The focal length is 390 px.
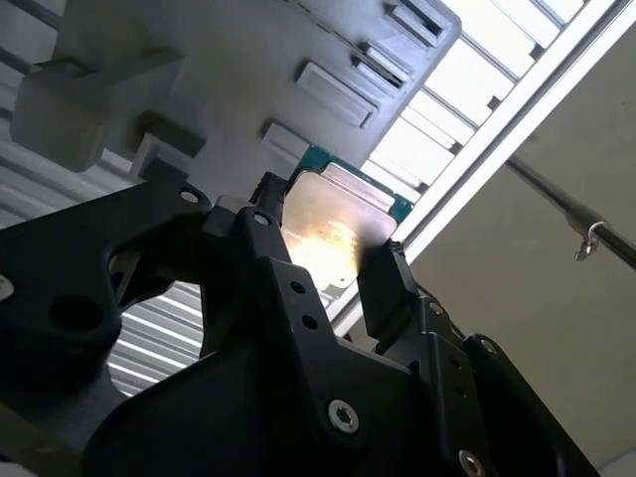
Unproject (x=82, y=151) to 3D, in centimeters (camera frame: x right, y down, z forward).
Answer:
(-9.0, -3.3, 15.0)

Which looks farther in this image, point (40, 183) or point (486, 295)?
point (486, 295)

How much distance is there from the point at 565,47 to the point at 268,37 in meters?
0.200

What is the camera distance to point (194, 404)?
0.061 m

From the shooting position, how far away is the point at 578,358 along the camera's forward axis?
5.253ft

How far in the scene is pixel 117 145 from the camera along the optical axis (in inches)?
11.38

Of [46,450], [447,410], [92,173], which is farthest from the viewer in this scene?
[92,173]

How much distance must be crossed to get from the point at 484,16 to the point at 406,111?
75 mm

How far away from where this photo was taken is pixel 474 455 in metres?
0.069

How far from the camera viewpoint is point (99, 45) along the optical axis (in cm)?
25.3

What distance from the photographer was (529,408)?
0.092 metres

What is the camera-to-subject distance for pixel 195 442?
0.057 metres

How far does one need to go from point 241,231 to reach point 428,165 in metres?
0.238

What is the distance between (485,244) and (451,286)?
194mm

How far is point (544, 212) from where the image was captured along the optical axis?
4.060 feet

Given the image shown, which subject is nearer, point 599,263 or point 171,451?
point 171,451

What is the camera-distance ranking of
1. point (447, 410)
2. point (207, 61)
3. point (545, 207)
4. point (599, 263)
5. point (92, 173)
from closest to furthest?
point (447, 410) < point (207, 61) < point (92, 173) < point (545, 207) < point (599, 263)

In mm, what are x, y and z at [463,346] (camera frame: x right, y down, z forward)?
(42, 31, 113)

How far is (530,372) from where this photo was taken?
1644mm

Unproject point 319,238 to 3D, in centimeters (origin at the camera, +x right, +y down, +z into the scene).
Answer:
(0.1, 0.0, 14.5)

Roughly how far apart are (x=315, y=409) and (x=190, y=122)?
10.29 inches

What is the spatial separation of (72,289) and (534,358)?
1856 mm
